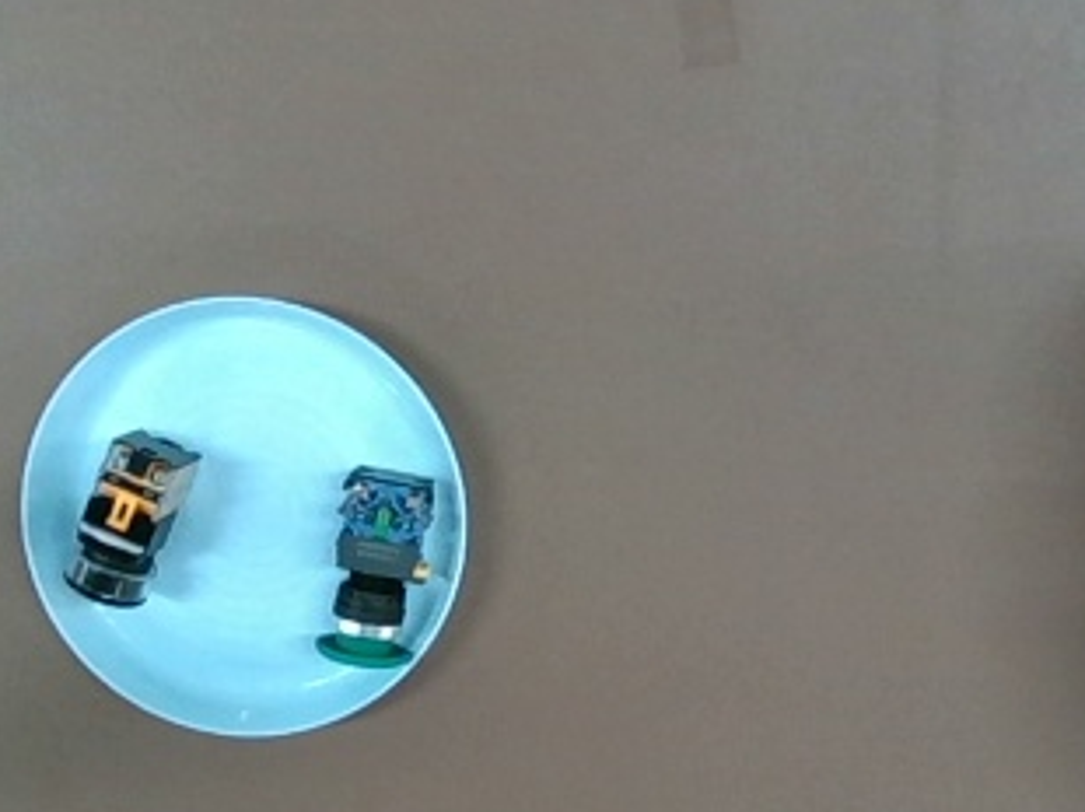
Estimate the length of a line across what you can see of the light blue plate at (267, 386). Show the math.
True size: about 18.3 cm
Edge pixels: (92, 670), (397, 365)
Size in pixels = sqrt((397 - 92)^2 + (670 - 365)^2) = 431 px
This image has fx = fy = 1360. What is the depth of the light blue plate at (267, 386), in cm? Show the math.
Depth = focal length * true size / size in pixels = 1360 * 18.3 / 431 = 57.7 cm
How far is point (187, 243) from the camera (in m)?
0.560
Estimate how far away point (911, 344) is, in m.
0.556
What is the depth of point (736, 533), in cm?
57.0
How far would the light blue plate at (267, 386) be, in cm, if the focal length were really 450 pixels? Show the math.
Depth = focal length * true size / size in pixels = 450 * 18.3 / 431 = 19.1 cm
